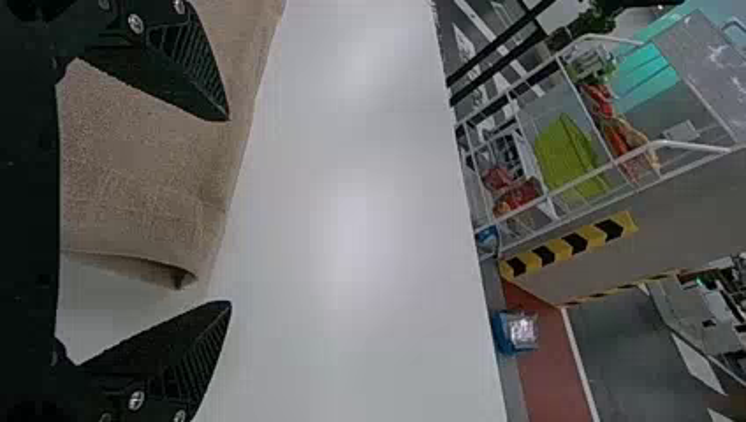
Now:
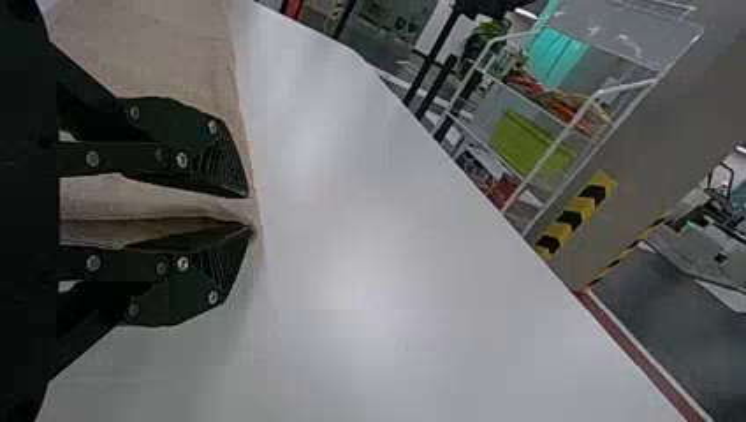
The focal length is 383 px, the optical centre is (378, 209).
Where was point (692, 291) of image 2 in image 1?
[663, 341]
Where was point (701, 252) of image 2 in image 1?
[692, 311]
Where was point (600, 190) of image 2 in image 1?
[617, 230]
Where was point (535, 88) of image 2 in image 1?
[604, 107]
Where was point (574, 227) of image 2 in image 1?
[575, 251]
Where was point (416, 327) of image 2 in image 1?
[318, 378]
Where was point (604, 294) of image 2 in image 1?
[576, 316]
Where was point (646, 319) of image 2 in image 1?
[603, 352]
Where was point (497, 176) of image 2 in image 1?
[527, 174]
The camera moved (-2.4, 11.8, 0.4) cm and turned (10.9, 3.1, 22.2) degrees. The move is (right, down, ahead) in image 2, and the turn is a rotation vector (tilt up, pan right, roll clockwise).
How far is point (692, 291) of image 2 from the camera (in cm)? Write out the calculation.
In image 1: (663, 341)
Lens distortion: small
With the camera's turn undone = (663, 341) rotated by (-10.9, -3.1, -22.2) degrees = (690, 299)
Parallax in y = 299 − 291 = 8 px, too small to triangulate
Estimated depth ≈ 461.9 cm
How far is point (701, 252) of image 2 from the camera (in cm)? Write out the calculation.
In image 1: (692, 311)
Lens distortion: small
With the camera's turn undone = (692, 311) rotated by (-10.9, -3.1, -22.2) degrees = (699, 260)
Parallax in y = 260 − 252 = 8 px, too small to triangulate
Estimated depth ≈ 566.9 cm
